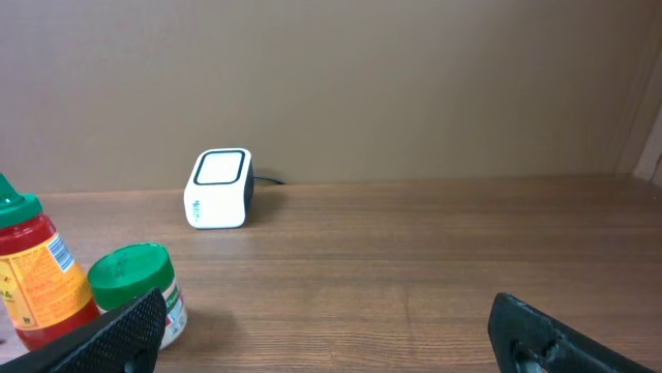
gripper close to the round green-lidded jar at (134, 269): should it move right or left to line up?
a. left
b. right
a
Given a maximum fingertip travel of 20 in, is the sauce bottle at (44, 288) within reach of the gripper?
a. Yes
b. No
a
